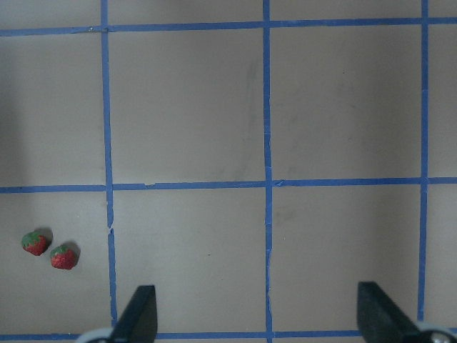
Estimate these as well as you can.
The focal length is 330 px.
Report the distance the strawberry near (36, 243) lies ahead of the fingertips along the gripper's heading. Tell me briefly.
Close to 31.5 cm.
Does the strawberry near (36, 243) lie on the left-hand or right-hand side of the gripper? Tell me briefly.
Left, judging by the image.
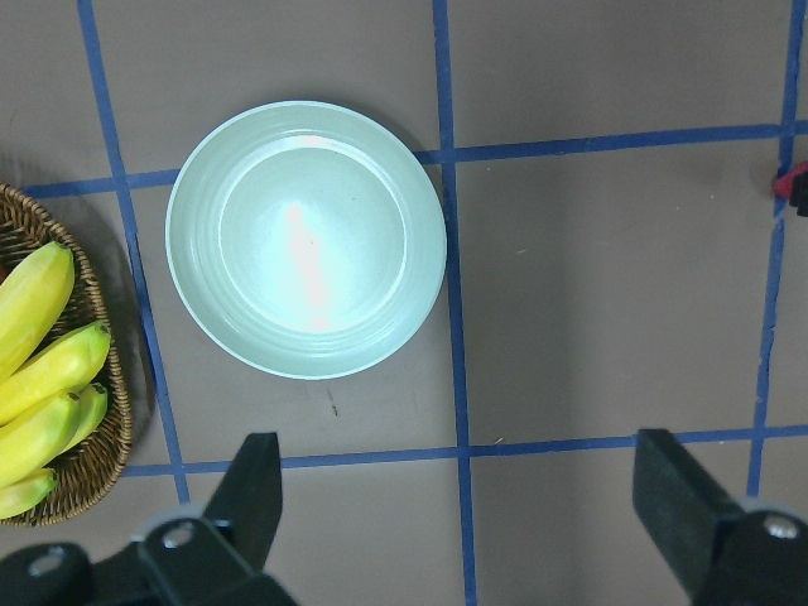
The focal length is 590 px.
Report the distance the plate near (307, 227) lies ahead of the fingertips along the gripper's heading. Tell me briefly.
Close to 27.7 cm.
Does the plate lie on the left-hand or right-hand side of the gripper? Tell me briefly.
Left, judging by the image.
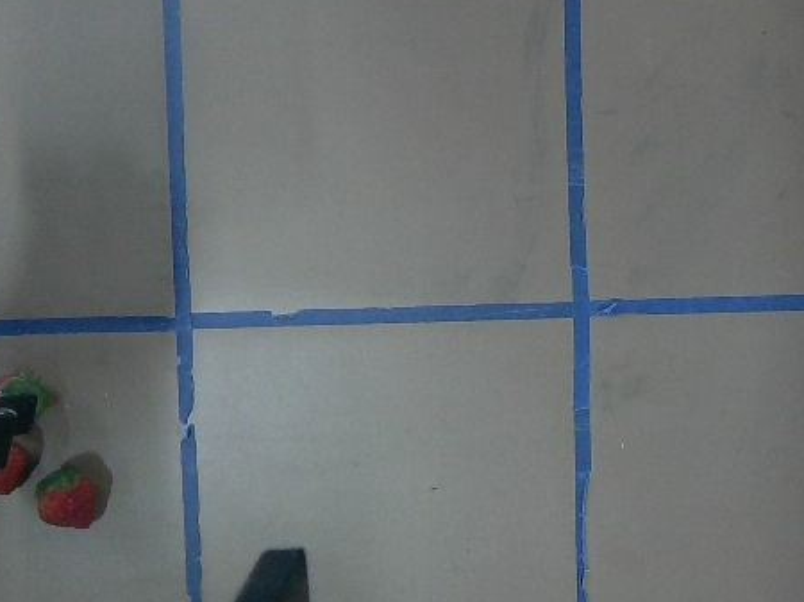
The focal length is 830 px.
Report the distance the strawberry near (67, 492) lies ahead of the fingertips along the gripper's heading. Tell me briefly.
Close to 31.3 cm.
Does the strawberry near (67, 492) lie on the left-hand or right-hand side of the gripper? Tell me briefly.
Left, judging by the image.
